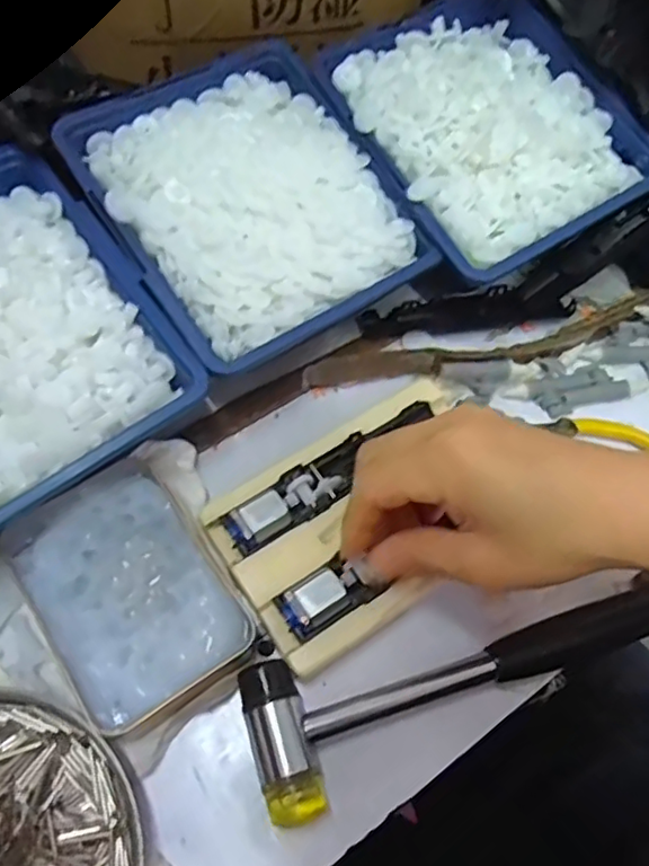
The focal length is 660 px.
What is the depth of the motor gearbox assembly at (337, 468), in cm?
31.2
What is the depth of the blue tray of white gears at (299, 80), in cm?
33.8
